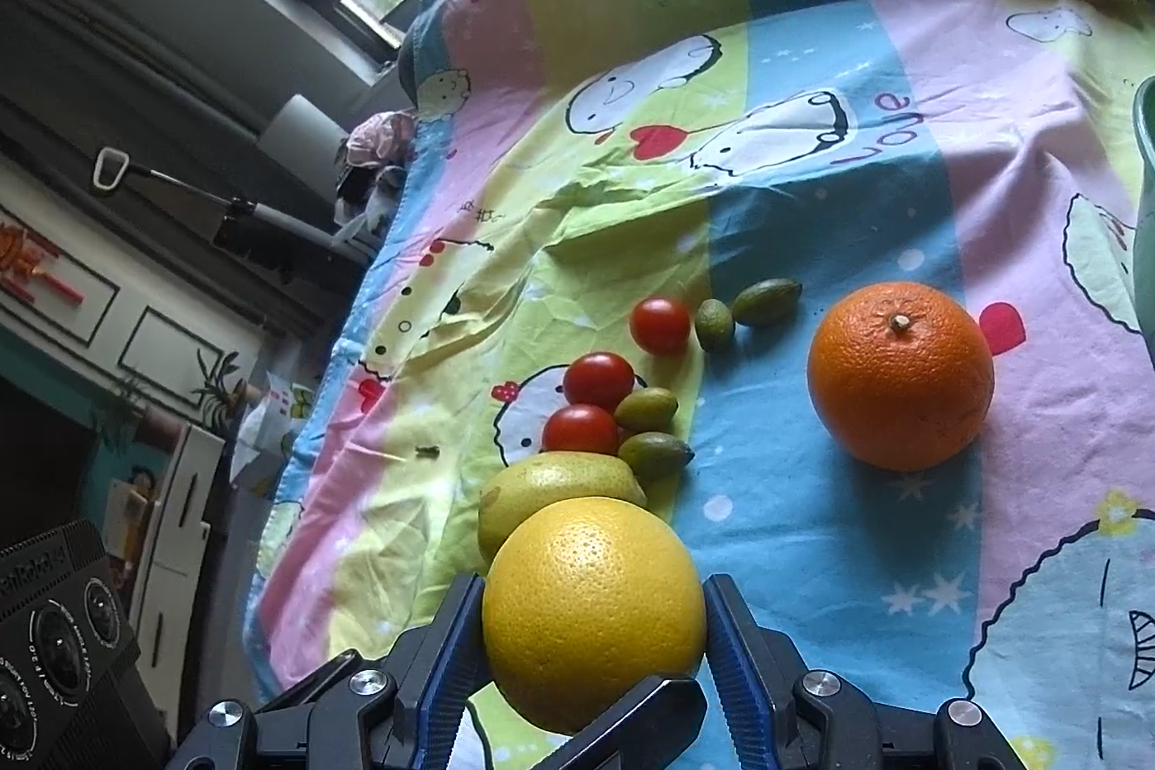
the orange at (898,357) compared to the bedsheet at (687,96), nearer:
orange
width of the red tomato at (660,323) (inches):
1.1
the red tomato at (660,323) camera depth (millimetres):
225
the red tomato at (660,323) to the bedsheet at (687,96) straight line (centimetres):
23.4
